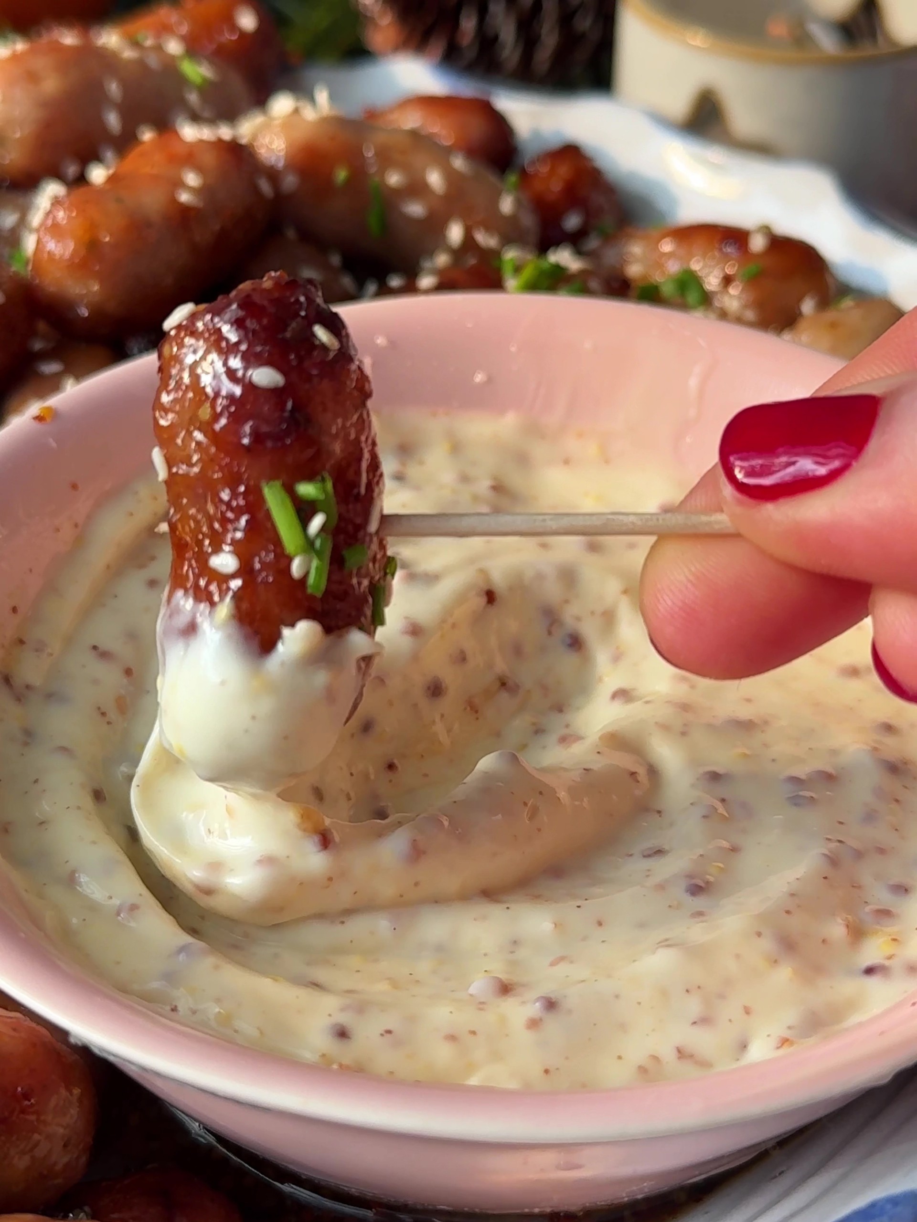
Query: Quick check: width of the glazed sausage @ [261, 439]?
Result: 0.021 metres
